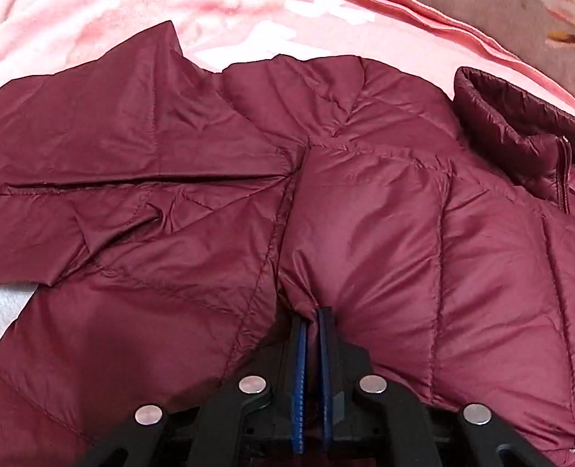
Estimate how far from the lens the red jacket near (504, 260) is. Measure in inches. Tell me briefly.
The camera is 5.1 inches from the red jacket near (504, 260).

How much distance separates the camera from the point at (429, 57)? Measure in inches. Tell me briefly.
I'd say 12.2 inches.

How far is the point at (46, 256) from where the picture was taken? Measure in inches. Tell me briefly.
4.3 inches from the camera.

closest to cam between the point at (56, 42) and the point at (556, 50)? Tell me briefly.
The closer one is the point at (56, 42).

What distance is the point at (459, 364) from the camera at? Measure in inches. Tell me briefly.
Approximately 4.1 inches.

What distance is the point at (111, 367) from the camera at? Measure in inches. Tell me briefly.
Estimated at 3.7 inches.

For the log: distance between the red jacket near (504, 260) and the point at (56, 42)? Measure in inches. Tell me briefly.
Estimated: 15.9 inches.

